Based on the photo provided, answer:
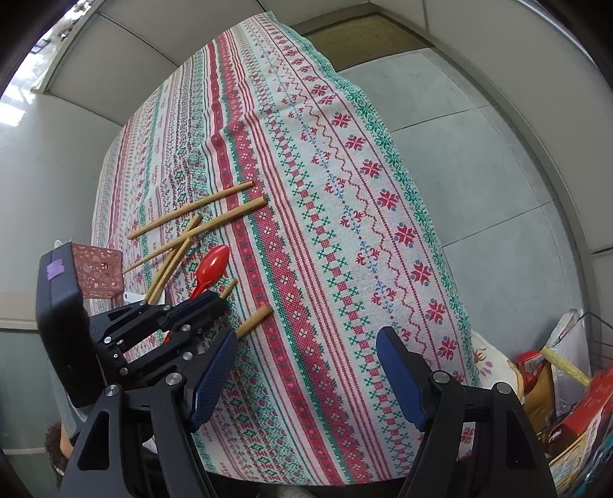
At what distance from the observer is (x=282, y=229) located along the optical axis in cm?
19.1

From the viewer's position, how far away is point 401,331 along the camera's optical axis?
15.2 cm

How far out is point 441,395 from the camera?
0.197 ft

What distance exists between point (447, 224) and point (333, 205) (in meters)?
0.371

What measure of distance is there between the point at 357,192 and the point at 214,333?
18.0cm

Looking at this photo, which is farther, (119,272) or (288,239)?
(119,272)

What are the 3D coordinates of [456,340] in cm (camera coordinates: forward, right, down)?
(14.0, 10.7, 5.1)

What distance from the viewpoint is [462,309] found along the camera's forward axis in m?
0.150

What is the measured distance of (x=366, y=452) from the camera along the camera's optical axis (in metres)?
0.149

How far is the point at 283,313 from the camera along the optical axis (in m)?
0.186

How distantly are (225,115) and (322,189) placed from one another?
18.8cm

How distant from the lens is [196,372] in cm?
7.7

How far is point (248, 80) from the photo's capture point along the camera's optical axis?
233 mm

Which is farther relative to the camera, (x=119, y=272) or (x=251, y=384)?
(x=119, y=272)

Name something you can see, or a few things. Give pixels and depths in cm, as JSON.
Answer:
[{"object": "grey tiled floor", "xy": [479, 172], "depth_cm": 39.6}, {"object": "chopstick", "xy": [255, 319], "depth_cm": 19.0}, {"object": "spoon", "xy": [212, 264], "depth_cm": 20.9}]

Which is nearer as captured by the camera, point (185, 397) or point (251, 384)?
point (185, 397)

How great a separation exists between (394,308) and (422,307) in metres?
0.020

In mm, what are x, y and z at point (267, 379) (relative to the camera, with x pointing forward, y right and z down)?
(187, -35, 96)
